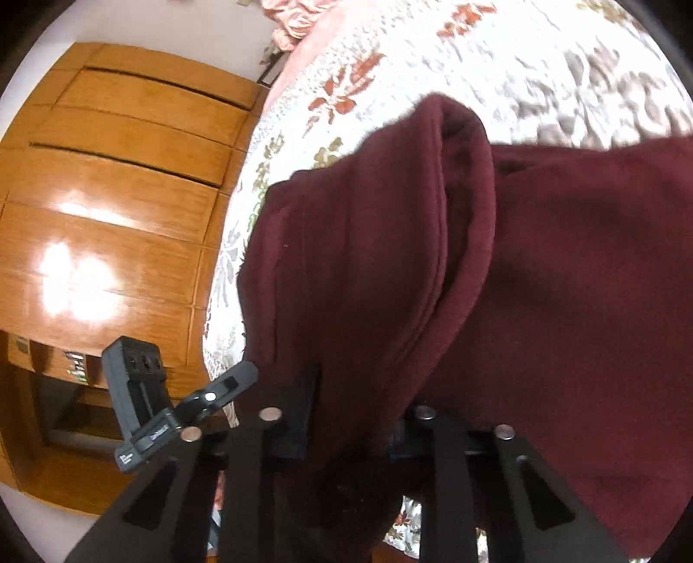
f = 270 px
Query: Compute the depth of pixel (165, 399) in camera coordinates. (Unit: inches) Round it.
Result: It's 8in away.
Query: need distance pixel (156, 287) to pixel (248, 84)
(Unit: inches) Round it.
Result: Looks like 69in.
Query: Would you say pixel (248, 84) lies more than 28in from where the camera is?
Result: yes
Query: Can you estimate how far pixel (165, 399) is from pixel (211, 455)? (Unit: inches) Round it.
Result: About 8in, straight-line.
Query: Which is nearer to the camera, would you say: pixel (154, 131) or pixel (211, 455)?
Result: Pixel (211, 455) is the nearer one.
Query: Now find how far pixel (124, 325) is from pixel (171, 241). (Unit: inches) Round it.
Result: Approximately 23in.
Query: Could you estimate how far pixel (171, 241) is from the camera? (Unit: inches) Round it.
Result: About 53in from the camera.
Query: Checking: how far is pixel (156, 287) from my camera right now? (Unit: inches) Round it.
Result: 51in from the camera.
